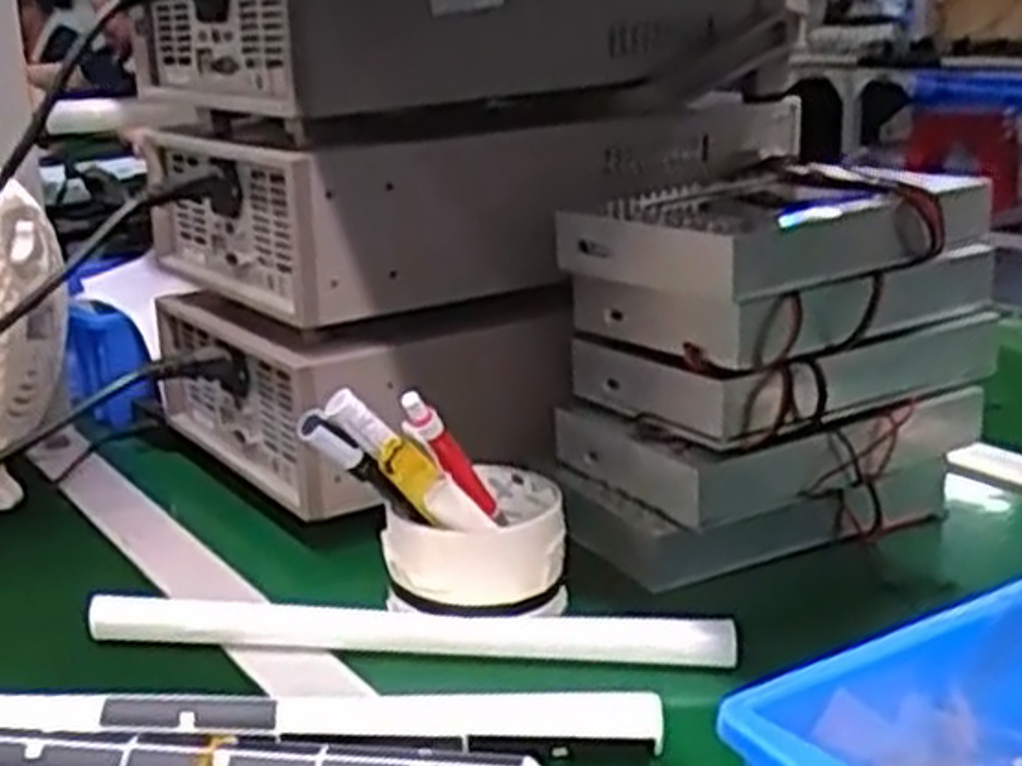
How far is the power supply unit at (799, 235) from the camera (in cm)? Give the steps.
Opposite edges: (559, 267), (992, 206)
Real size ~ 22.9 cm
Apparent size = sqrt((992 - 559)**2 + (267 - 206)**2) = 437 px
Focal length ~ 1310 px
Distance from the camera = focal length * real size / apparent size = 1310 * 22.9 / 437 = 68.6 cm
